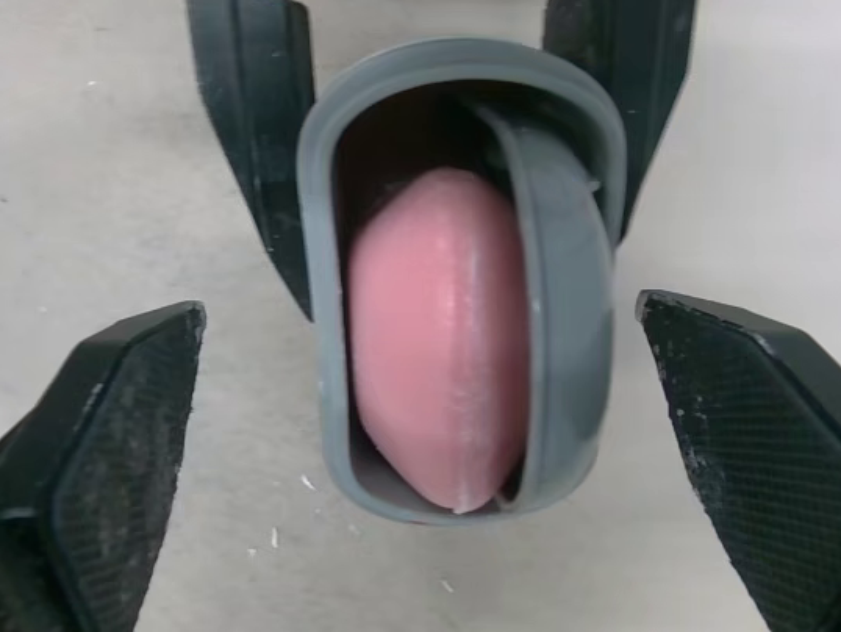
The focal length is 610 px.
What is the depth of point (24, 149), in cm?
15.1
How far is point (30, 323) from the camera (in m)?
0.145
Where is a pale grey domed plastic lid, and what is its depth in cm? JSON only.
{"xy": [568, 202], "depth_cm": 7.6}
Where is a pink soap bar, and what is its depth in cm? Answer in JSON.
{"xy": [436, 268], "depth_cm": 7.3}
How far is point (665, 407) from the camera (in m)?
0.084
